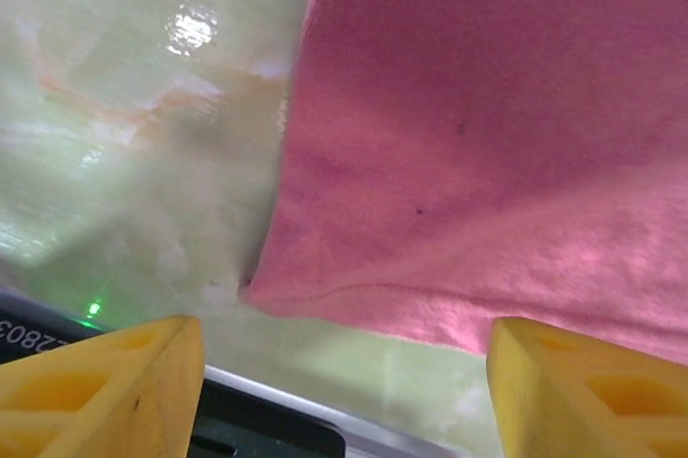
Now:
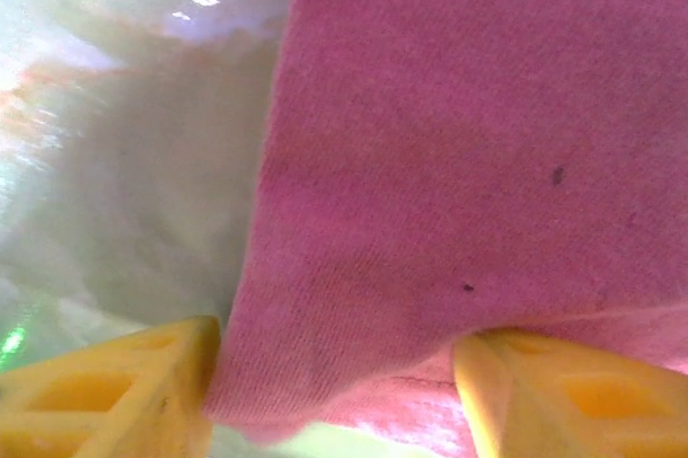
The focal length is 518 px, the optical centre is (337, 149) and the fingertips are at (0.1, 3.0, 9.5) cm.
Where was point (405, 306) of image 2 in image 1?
[379, 227]
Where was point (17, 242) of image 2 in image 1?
[137, 213]
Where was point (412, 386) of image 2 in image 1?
[400, 292]
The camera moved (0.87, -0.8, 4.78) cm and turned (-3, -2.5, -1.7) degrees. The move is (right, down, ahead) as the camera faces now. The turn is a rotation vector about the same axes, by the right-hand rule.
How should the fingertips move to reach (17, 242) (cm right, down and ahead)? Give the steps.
Same point in image 1: (137, 213)
Lens distortion: small
Without the rotation = (137, 213) rotated by (3, 2.5, 1.7) degrees = (162, 179)
Parallax in x = 162 - 17 = 145 px
Pixels from centre = 162 - 337 = -175 px
Depth = (focal length · move right - pixels from centre · move ahead) / parallax = (518 · 0.87 - (-175) · 4.78) / 145 = (450.66 - (-836.5)) / 145 = 1287.16 / 145 = 8.9 cm
Right of the camera = (x - centre x) · depth / focal length = (17 - 337) · 8.9 / 518 = -5.5 cm
Down from the camera = (y - centre y) · depth / focal length = (242 - 149) · 8.9 / 518 = 1.6 cm
Offset = (right, down, depth) - fingertips = (-5.5, 1.6, 8.9) - (0.1, 3.0, 9.5) = (-5.6, -1.4, -0.6) cm
Between the fingers? no
